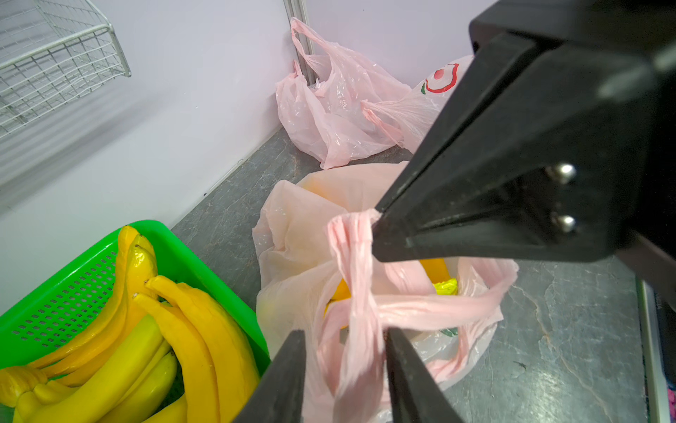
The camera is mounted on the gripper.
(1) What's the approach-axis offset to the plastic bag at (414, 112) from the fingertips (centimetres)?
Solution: 38.3 centimetres.
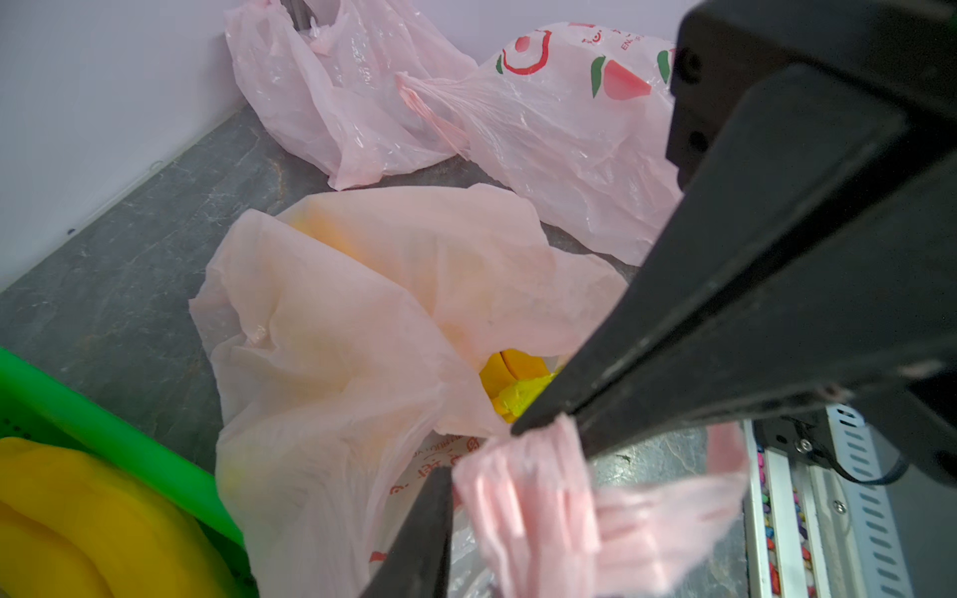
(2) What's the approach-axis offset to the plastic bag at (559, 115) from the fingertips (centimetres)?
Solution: 33.1 centimetres.
